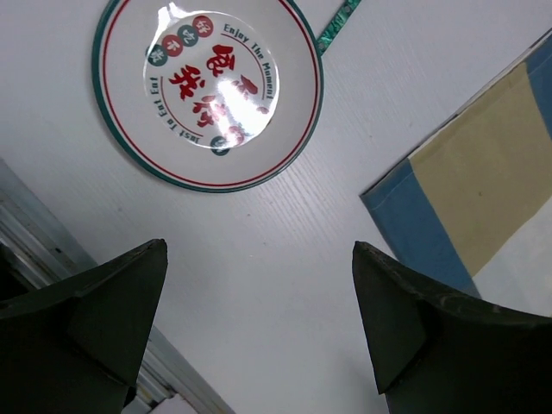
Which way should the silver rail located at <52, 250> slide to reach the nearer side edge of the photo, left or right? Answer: left
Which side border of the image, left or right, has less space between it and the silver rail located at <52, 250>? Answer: left
